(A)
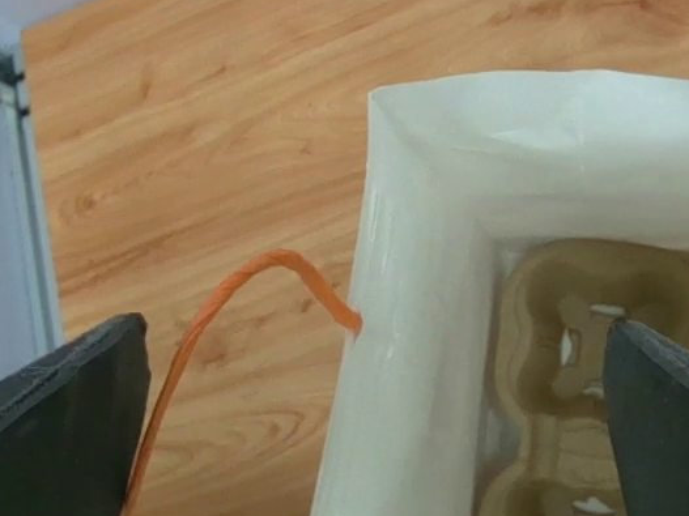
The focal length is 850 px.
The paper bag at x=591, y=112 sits 0.23 m from the camera.
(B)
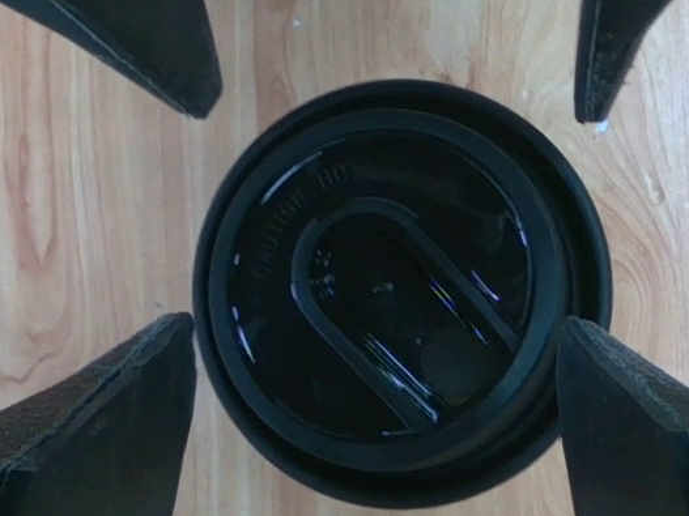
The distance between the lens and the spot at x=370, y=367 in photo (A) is 0.25 m.
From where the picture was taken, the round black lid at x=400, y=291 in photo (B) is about 0.16 m away.
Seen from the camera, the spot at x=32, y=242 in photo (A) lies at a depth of 0.66 m.
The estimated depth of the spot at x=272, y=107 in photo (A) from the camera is 0.56 m.
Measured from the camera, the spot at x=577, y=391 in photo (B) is 0.13 m away.
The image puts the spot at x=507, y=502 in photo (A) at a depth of 0.42 m.
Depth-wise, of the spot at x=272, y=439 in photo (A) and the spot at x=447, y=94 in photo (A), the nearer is the spot at x=447, y=94 in photo (A).
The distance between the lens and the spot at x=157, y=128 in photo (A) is 0.59 m.
